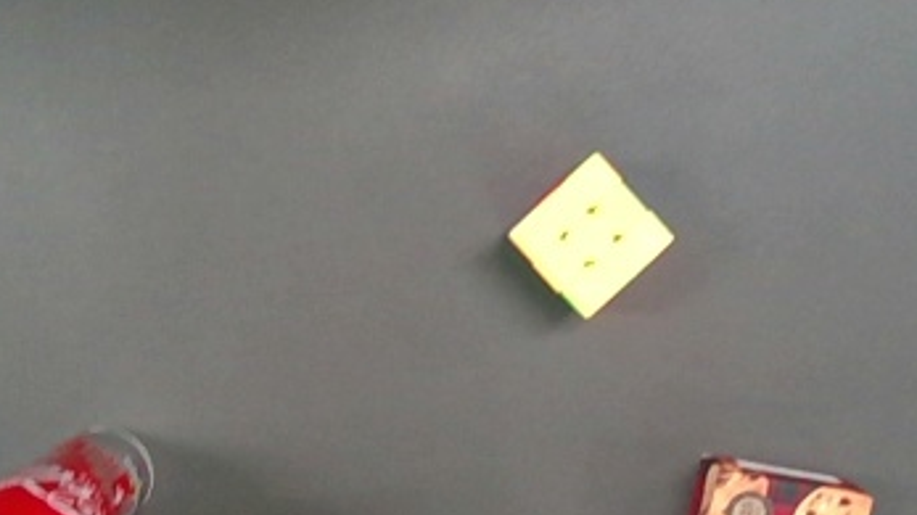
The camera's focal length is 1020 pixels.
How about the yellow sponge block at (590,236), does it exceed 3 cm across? Yes.
